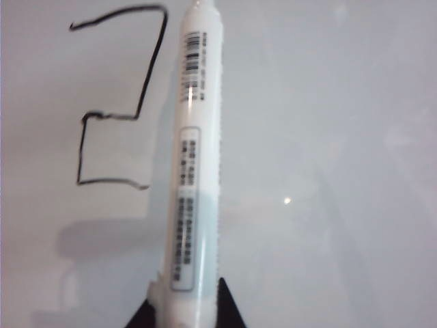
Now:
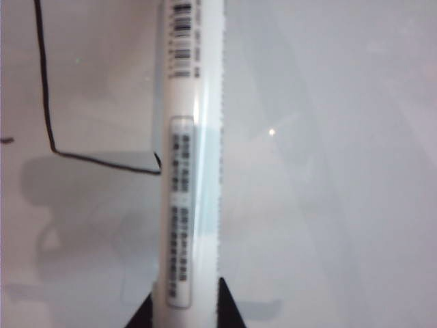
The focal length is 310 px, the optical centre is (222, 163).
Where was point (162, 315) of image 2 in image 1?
on the gripper
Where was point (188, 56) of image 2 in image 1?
moved
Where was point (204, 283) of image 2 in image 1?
moved
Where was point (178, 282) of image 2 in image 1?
moved
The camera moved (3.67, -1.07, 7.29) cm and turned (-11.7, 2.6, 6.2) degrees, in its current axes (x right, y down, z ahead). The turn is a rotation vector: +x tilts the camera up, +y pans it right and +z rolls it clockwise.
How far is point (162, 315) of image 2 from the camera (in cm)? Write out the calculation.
In image 1: it moves with the camera, so can't triangulate
Depth by eye ≈ 7.4 cm
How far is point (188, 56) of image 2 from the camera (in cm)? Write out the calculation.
In image 1: it moved, so can't triangulate
Depth by eye ≈ 7.3 cm
